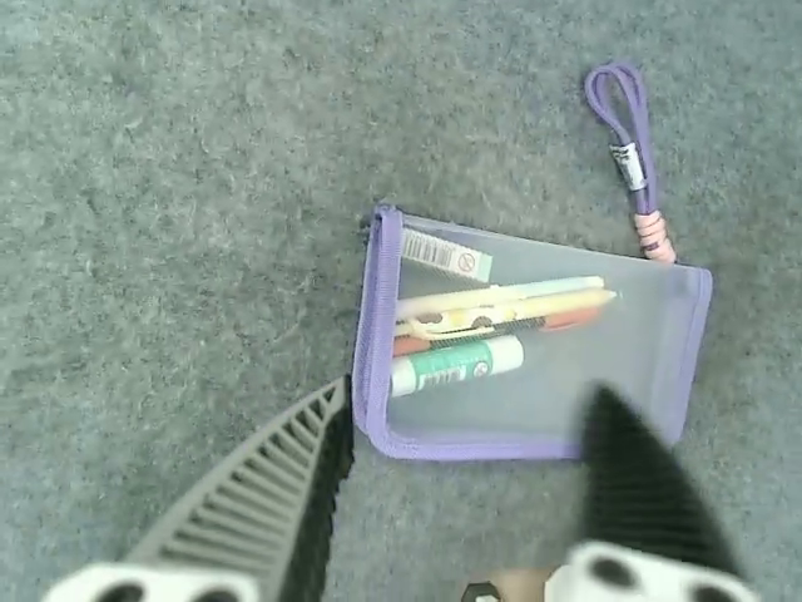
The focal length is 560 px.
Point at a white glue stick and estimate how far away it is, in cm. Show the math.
Pixel: (491, 356)
Endpoints: (451, 348), (459, 381)
Apparent span = √((459 - 451)² + (381 - 348)²) = 34 px
True span ≈ 1.8 cm
Depth = focal length · true span / apparent span = 560 · 1.8 / 34 = 29.6 cm
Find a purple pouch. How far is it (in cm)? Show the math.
Pixel: (496, 389)
Endpoints: (501, 458), (544, 244)
Apparent span = √((544 - 501)² + (458 - 244)²) = 218 px
True span ≈ 12.9 cm
Depth = focal length · true span / apparent span = 560 · 12.9 / 218 = 33.1 cm
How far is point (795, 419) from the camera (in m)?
0.419
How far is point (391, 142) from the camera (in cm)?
31.3
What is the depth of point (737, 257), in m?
0.409
